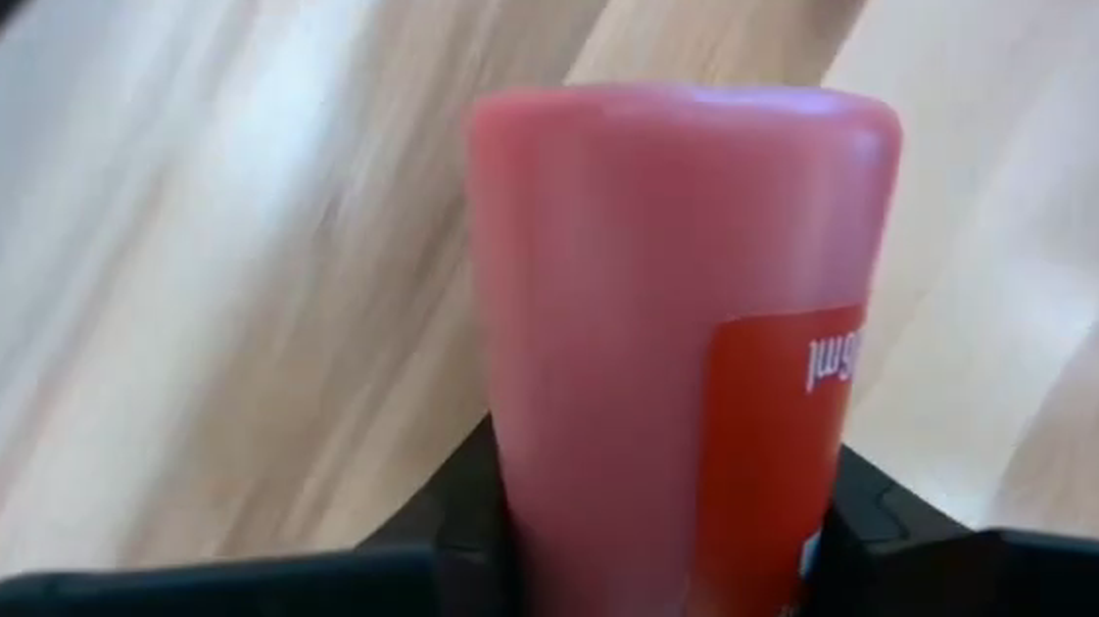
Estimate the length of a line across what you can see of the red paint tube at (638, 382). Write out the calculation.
Real size ≈ 4.0 cm
Opposite edges: (490, 382), (851, 382)
Apparent size = 851 - 490 = 361 px
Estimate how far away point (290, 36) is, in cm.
11.0
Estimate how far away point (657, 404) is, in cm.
6.4
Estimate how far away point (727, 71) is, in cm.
12.5
